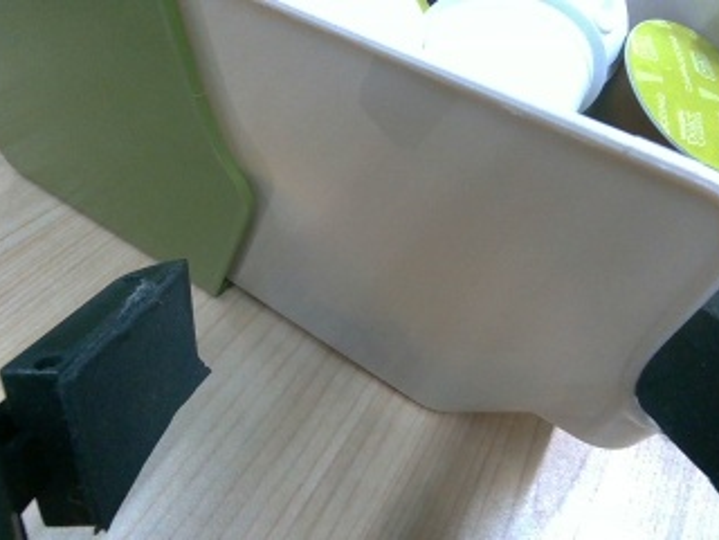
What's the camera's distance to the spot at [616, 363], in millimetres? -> Maybe 78 mm.
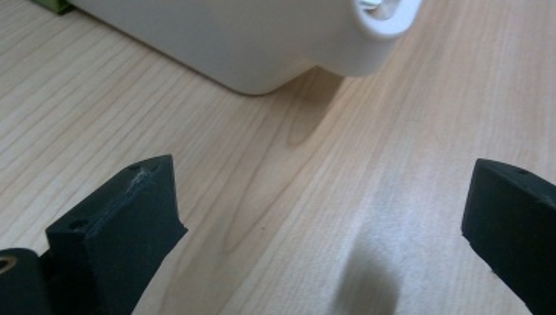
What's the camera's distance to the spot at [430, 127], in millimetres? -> Maybe 152 mm.
